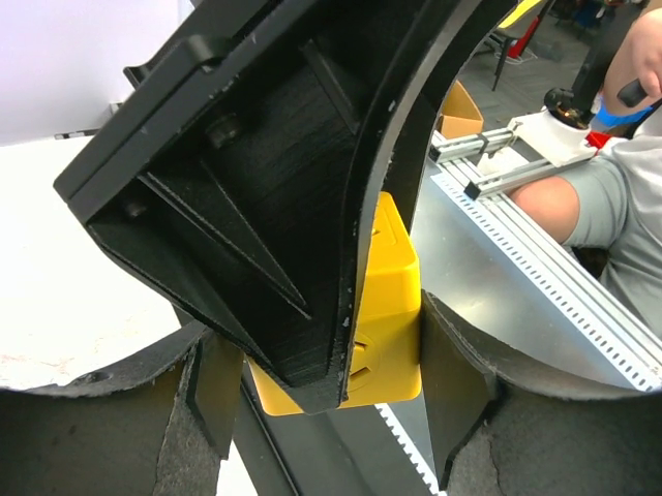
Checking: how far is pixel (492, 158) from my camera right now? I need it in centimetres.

84.7 cm, roughly.

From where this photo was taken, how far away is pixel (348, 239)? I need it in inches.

About 3.3 in from the camera.

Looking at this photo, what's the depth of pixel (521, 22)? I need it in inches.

109.5 in, roughly.

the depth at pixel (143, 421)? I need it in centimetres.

About 6.5 cm.

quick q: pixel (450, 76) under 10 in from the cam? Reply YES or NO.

YES

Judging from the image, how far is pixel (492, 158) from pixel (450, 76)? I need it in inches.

About 30.1 in, straight-line.

